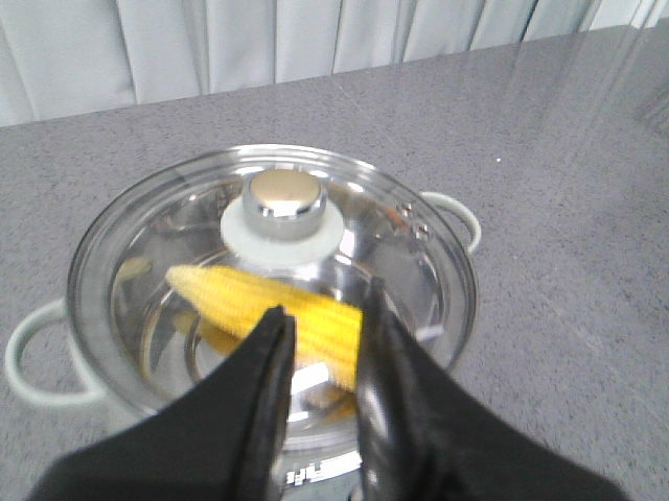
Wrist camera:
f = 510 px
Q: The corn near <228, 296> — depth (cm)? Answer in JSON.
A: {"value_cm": 35.6}
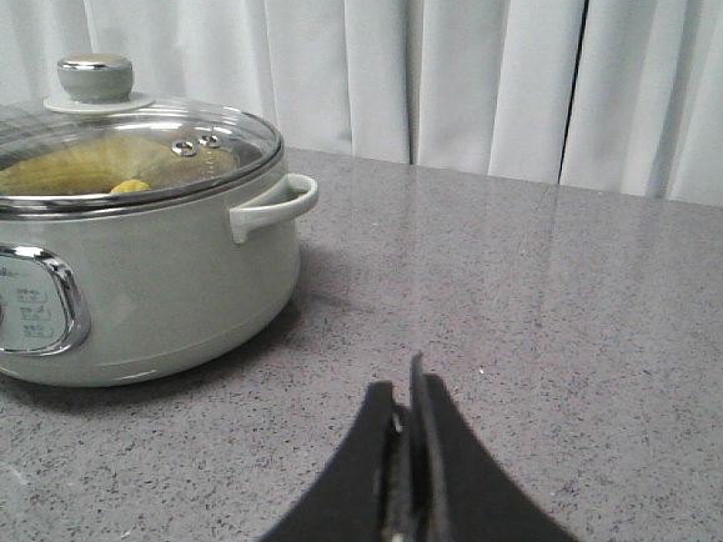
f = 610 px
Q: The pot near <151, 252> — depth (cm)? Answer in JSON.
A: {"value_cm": 36.2}
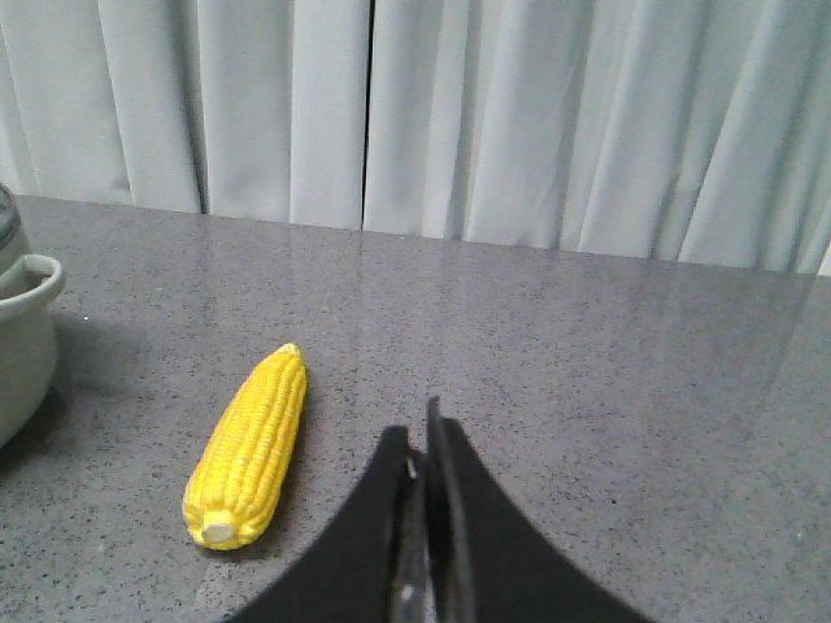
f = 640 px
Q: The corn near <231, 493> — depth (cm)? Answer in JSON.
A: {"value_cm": 34.1}
